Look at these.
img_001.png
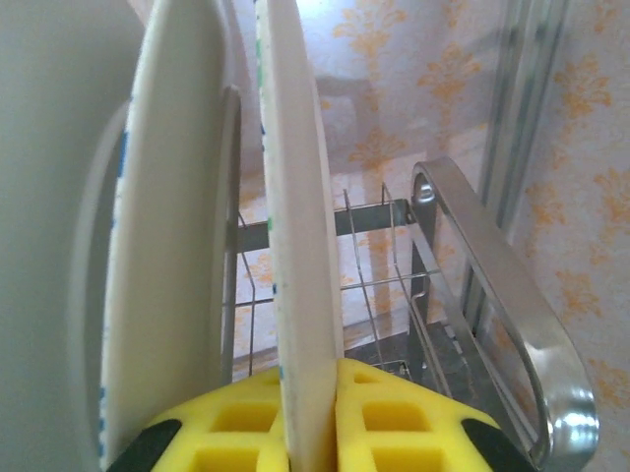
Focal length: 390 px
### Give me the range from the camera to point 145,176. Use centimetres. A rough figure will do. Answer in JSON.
{"answer_cm": 7}

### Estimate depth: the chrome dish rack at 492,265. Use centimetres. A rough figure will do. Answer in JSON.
{"answer_cm": 19}

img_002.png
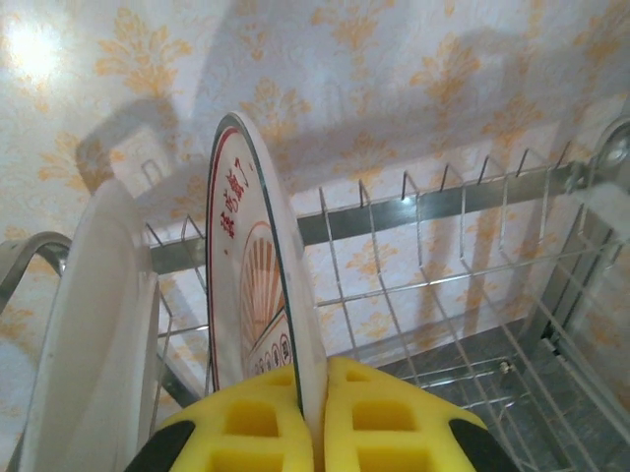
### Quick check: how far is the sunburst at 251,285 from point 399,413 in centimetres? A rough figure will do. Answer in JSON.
{"answer_cm": 9}

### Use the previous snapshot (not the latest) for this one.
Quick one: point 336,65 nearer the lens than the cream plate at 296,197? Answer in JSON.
{"answer": false}

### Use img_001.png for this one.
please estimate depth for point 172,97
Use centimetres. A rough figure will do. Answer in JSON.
{"answer_cm": 8}

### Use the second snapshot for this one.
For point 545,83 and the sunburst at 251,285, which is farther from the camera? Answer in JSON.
{"answer": "point 545,83"}

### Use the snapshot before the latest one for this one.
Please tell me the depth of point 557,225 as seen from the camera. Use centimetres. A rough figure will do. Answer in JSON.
{"answer_cm": 38}

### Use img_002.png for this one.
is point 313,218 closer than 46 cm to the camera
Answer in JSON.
{"answer": true}

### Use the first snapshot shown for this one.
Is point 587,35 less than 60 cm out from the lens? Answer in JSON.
{"answer": true}

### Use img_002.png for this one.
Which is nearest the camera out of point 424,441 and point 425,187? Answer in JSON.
{"answer": "point 424,441"}

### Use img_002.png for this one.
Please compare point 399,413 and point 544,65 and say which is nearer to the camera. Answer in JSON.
{"answer": "point 399,413"}

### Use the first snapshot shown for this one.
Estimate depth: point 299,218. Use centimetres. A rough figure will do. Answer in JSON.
{"answer_cm": 6}

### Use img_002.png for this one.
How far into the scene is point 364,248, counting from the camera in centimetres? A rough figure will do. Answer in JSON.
{"answer_cm": 41}

